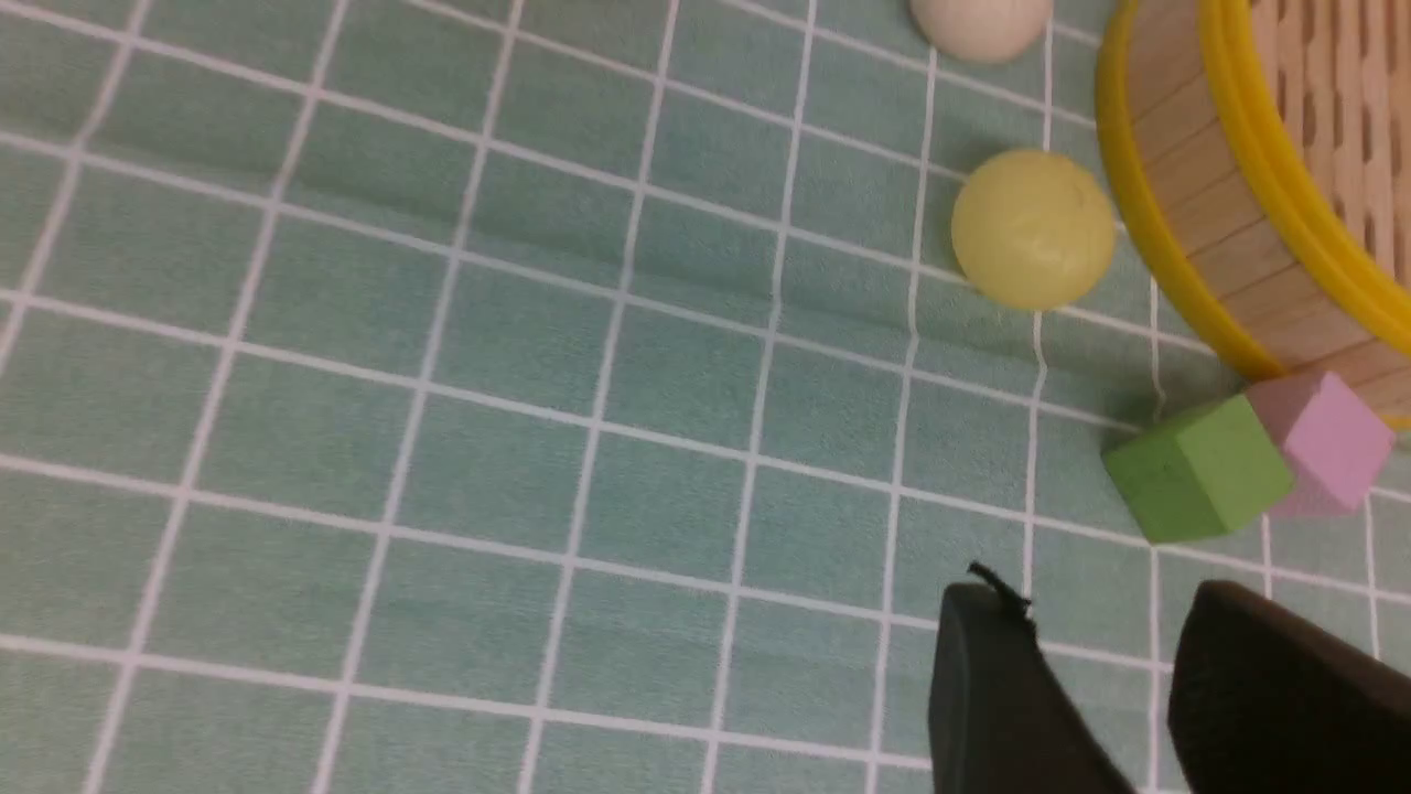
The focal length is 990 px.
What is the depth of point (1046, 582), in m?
0.32
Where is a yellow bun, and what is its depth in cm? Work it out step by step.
Position in the image: (1031, 218)
Opposite edges: (951, 229), (1115, 229)
Size in the image = 1115 - 951 = 164 px
Actual size ≈ 5.2 cm
Distance from the camera = focal length * actual size / size in the image = 990 * 5.2 / 164 = 31.4 cm
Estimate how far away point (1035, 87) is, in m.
0.37
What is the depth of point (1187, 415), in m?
0.32
